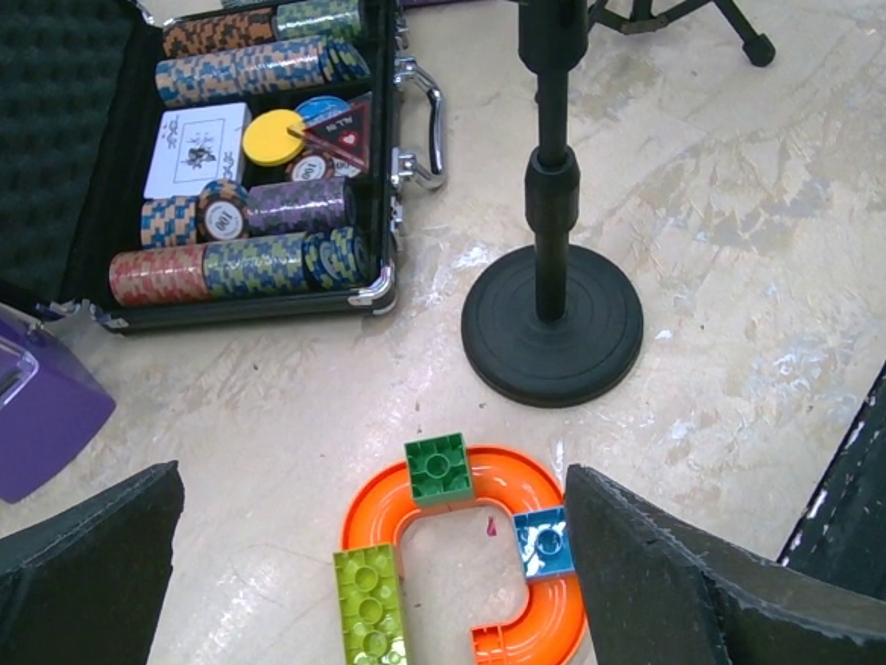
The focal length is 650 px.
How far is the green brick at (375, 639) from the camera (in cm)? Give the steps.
Real size: about 3.0 cm
Opposite edges: (345, 644), (403, 635)
Apparent size = sqrt((403 - 345)^2 + (644 - 635)^2) = 59 px
Distance = focal length * real size / apparent size = 650 * 3.0 / 59 = 33.1 cm
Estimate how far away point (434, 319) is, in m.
0.42
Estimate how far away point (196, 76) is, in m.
0.51
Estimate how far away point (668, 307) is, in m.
0.40
